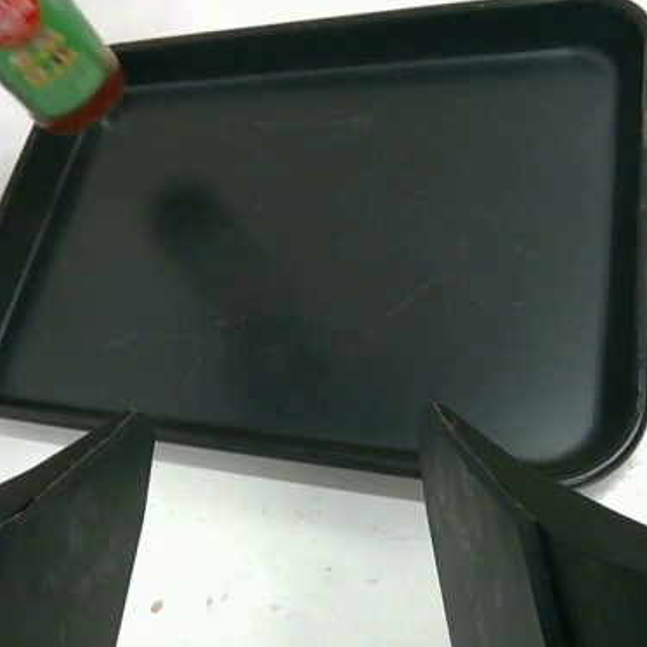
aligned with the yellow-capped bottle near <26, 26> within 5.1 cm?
no
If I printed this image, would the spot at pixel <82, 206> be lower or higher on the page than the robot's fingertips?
higher
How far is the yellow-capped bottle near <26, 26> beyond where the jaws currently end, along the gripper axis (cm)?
21.4
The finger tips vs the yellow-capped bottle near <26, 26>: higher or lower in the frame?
lower
